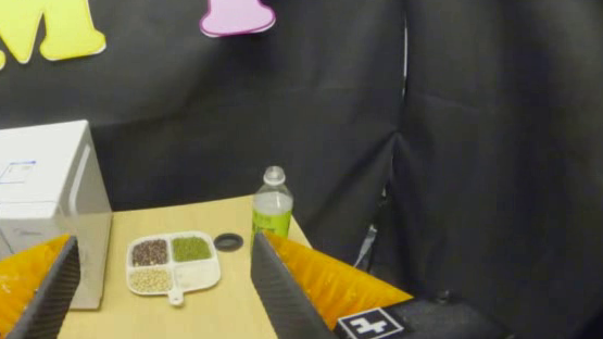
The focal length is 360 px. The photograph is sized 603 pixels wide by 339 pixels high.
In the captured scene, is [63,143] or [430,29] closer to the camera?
[63,143]

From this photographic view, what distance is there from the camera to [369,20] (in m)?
0.80

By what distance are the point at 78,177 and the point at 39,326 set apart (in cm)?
43.7

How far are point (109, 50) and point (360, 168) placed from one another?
2.490 ft

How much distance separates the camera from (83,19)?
556 millimetres

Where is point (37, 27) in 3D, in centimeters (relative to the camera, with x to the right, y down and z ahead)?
(-54.0, -33.7, 51.4)

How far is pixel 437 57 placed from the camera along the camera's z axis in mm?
778

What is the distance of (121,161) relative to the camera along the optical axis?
740mm

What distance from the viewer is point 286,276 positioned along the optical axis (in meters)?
0.12

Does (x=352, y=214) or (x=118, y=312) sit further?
(x=352, y=214)

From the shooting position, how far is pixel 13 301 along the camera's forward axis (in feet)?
0.24

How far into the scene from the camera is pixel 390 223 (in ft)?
3.66

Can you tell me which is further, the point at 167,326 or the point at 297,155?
the point at 297,155

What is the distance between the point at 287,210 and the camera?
1.694ft

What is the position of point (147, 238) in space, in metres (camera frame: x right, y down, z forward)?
(-0.282, 0.160, 0.612)

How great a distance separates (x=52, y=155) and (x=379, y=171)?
0.88 meters

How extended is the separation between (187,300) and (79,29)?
65.2 centimetres

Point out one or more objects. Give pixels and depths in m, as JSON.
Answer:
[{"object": "green-labelled bottle", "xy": [273, 204], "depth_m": 0.501}, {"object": "microwave", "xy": [8, 186], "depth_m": 0.333}, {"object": "small dark lid", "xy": [228, 241], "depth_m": 0.638}, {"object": "divided white food dish", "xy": [174, 263], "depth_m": 0.561}]
